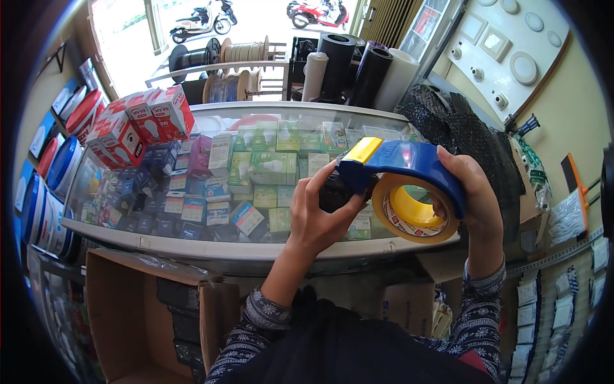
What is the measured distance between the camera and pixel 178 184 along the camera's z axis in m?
0.46

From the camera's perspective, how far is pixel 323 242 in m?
0.26

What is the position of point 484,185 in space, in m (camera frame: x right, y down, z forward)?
(0.163, -0.008, 0.139)

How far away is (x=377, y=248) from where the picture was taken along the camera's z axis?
0.34 metres

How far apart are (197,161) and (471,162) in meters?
0.56

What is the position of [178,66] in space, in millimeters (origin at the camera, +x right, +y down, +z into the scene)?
(-922, -852, 874)

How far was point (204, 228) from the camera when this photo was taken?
1.457 ft

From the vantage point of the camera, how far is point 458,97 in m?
0.41

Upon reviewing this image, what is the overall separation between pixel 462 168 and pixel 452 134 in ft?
1.20

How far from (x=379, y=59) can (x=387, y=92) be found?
0.991ft

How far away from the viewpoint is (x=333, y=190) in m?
0.23

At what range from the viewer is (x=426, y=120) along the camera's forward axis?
49.5cm

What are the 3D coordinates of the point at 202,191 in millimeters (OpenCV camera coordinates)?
(-337, -7, 517)

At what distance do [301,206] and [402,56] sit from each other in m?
1.35

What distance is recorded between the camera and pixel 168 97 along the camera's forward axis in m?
0.28

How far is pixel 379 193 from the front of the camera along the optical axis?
20.5 cm

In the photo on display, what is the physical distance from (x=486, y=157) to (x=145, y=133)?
2.862 feet
